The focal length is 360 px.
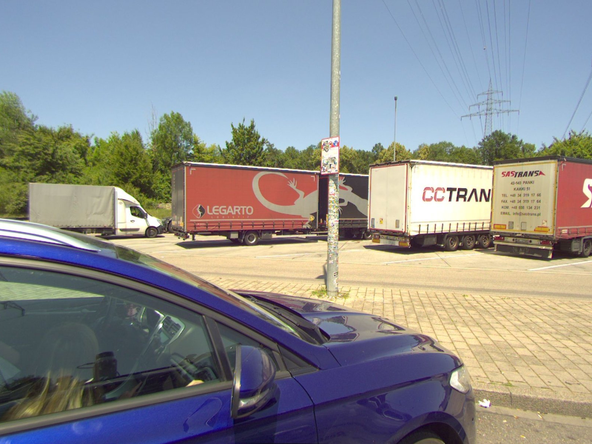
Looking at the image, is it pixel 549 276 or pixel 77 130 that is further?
pixel 77 130

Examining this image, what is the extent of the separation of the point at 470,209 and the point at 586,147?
29.3 metres

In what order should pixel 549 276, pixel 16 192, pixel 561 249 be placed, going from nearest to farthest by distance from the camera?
pixel 549 276
pixel 561 249
pixel 16 192

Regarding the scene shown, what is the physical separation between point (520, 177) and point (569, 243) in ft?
11.5

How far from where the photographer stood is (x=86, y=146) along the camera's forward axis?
140 feet

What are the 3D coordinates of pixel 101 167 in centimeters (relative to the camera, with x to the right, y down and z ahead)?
(-2023, -542, 3730)

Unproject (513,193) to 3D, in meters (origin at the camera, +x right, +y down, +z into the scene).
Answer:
(9.18, -1.16, 15.72)

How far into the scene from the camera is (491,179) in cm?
1648

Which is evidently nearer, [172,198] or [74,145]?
[172,198]

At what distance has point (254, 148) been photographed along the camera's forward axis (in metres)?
44.1

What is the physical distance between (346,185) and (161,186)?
25166 millimetres

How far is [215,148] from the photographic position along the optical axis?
151ft

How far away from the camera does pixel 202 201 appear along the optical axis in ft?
57.7

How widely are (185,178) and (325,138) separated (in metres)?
12.1

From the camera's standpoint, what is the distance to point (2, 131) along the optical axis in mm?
39953

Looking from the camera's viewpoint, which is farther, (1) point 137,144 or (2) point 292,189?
(1) point 137,144

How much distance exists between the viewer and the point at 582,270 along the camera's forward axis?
1216cm

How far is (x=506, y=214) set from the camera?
16.0 meters

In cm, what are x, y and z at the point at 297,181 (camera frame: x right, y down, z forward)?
(6, -219, 2049)

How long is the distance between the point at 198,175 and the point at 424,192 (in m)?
10.6

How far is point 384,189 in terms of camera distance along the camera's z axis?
17.0 metres

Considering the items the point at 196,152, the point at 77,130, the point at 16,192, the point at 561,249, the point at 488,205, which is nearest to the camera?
the point at 488,205

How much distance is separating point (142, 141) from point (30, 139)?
40.2ft
